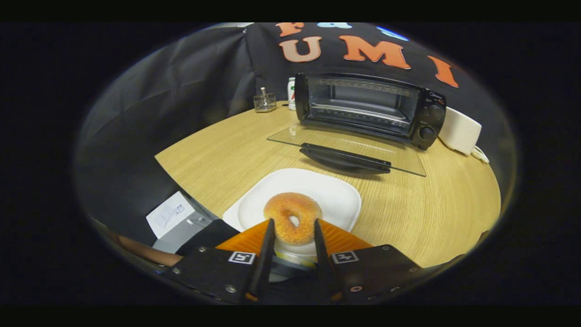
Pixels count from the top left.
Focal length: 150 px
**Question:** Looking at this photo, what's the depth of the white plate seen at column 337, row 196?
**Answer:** The camera is separated from the white plate seen at column 337, row 196 by 19.6 cm.

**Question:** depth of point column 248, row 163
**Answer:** Point column 248, row 163 appears at a camera distance of 30.2 cm.

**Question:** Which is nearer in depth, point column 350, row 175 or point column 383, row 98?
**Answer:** Of point column 350, row 175 and point column 383, row 98, nearest the camera position is point column 350, row 175.

